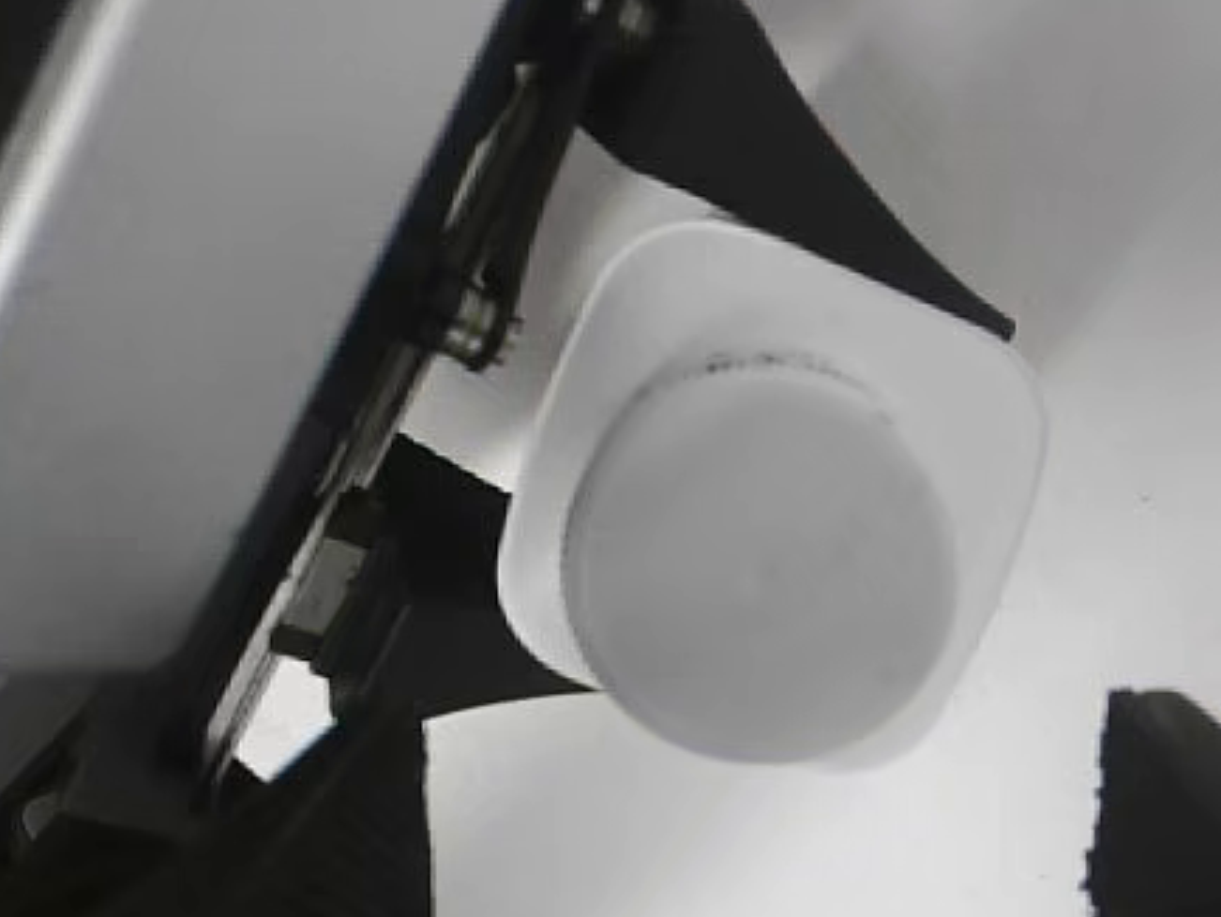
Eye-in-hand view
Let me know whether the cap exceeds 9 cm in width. no
